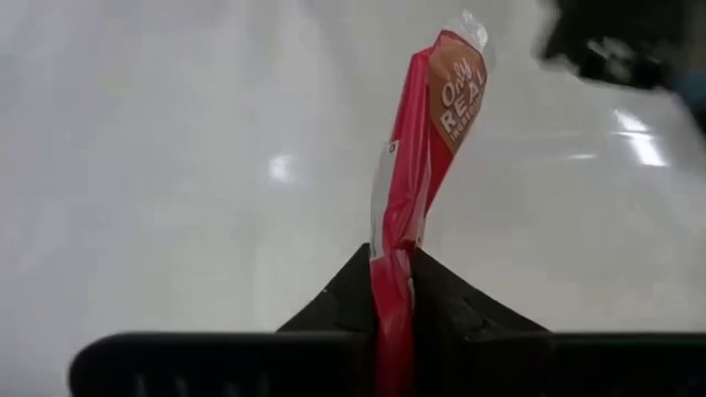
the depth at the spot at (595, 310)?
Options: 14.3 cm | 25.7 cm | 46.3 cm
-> 25.7 cm
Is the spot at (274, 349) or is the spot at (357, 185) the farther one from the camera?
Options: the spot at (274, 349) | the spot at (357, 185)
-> the spot at (357, 185)
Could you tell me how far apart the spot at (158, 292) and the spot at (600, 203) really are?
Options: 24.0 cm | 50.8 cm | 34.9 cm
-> 34.9 cm
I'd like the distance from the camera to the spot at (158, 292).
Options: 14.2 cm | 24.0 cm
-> 24.0 cm
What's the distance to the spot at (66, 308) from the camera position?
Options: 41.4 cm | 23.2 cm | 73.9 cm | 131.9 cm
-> 23.2 cm
